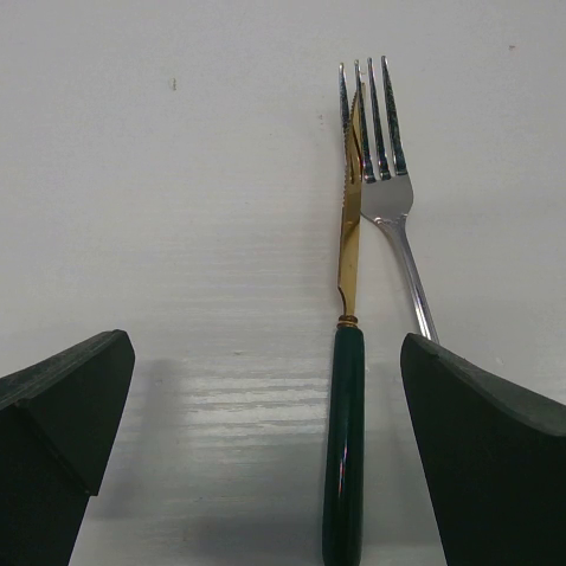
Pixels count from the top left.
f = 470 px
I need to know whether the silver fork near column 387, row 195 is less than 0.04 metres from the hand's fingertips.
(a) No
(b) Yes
(a)
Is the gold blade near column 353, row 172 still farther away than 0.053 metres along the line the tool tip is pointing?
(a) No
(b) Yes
(b)
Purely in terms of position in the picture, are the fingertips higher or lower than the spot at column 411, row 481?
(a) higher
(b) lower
(a)
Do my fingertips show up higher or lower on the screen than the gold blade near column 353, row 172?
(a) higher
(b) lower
(b)
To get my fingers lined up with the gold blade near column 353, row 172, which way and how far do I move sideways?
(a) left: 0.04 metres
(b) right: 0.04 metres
(b)
